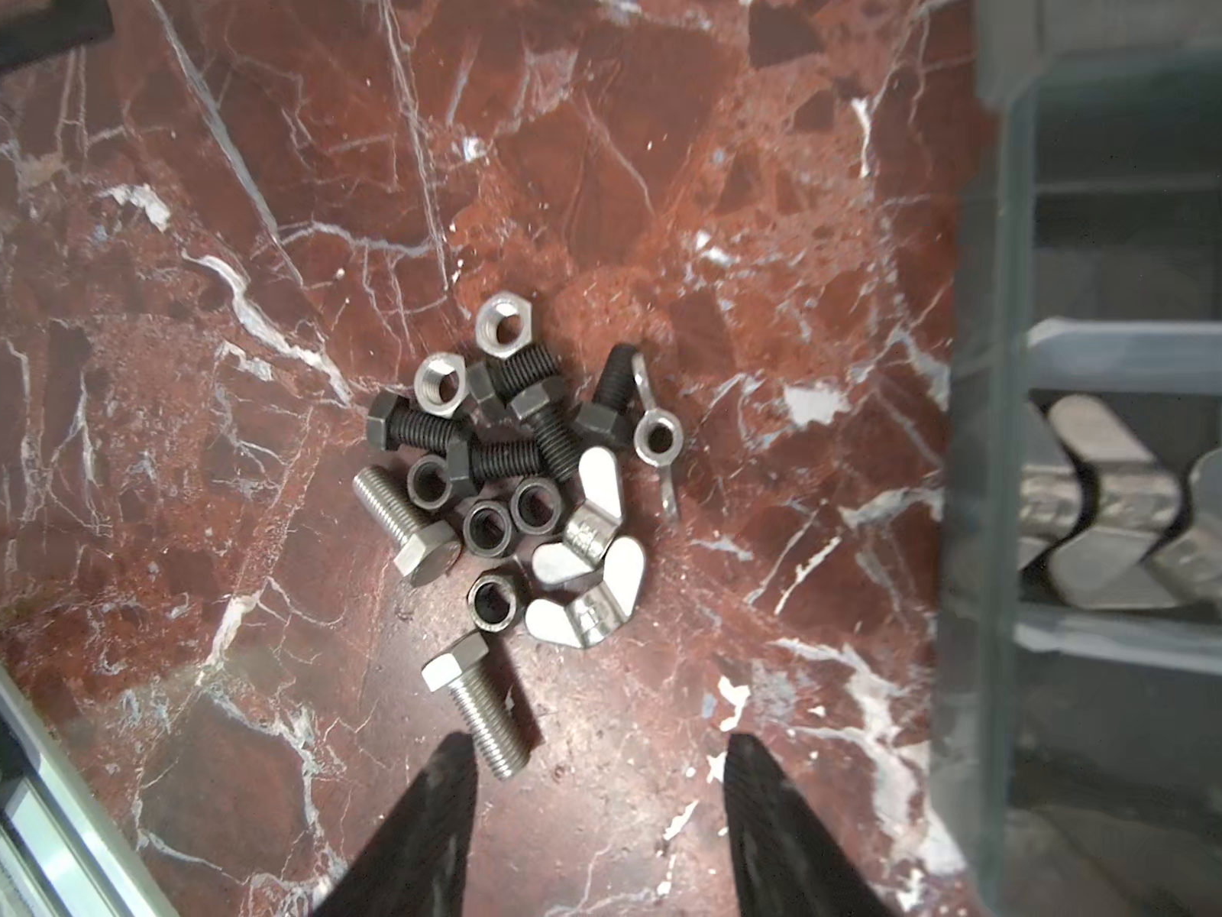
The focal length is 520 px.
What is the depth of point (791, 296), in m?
0.19
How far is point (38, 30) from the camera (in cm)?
16.3
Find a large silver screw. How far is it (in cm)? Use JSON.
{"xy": [457, 670], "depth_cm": 18.6}
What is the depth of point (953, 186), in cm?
17.5
